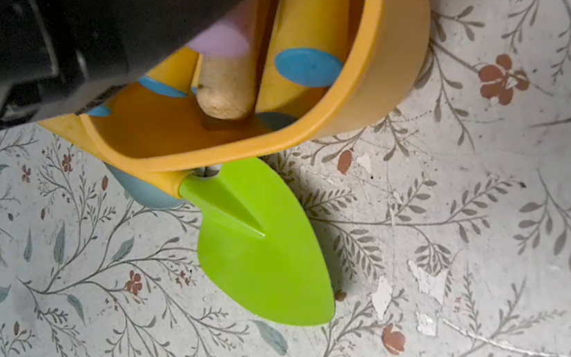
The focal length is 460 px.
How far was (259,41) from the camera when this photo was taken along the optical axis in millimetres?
197

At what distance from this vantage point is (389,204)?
0.21 m

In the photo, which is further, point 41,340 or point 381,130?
point 41,340

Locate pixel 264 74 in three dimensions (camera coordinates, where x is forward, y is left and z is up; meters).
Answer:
(0.196, 0.006, 0.039)

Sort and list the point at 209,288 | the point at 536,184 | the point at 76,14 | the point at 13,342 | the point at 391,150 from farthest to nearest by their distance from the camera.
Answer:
1. the point at 13,342
2. the point at 209,288
3. the point at 391,150
4. the point at 536,184
5. the point at 76,14

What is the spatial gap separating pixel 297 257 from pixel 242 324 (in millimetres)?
61

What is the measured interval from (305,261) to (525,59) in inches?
5.16

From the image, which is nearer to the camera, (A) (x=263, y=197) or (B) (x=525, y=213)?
(B) (x=525, y=213)

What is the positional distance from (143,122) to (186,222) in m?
0.08

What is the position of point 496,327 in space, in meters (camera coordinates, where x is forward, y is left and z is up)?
(0.175, -0.086, -0.057)

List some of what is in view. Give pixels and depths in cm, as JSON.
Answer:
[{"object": "loose green shovel", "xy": [262, 253], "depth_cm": 25.4}]

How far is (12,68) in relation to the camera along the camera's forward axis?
0.387ft

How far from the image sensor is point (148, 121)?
231 millimetres

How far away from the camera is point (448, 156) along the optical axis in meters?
0.19

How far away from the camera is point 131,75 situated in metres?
0.13

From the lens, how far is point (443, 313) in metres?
0.19

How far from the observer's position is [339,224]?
0.23 m

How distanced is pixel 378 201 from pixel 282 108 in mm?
60
